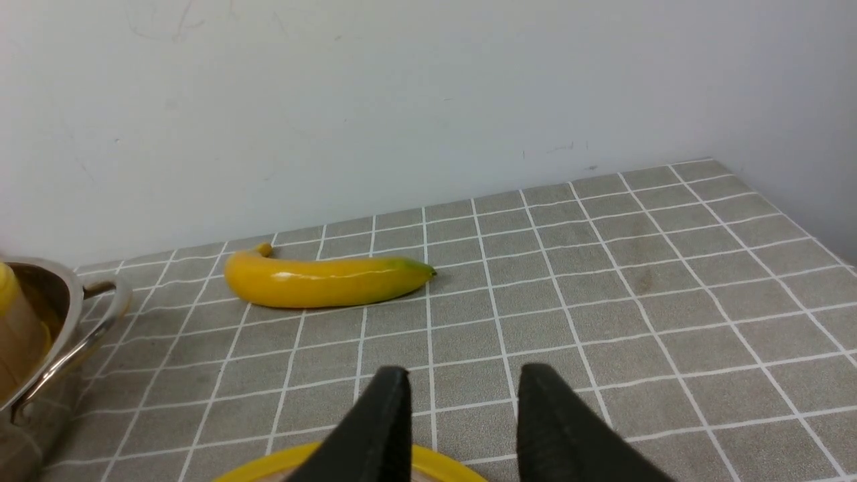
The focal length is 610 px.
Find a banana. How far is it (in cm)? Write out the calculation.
Pixel: (278, 283)
Opposite edges: (224, 270), (413, 290)
Apparent size = sqrt((413 - 224)^2 + (290 - 270)^2) = 190 px
Actual size ≈ 15.5 cm
Depth = focal length * actual size / apparent size = 610 * 15.5 / 190 = 49.8 cm
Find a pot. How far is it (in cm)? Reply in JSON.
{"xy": [37, 410], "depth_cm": 34.2}
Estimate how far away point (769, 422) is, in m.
0.314
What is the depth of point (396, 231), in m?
0.569
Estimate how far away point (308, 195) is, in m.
0.589
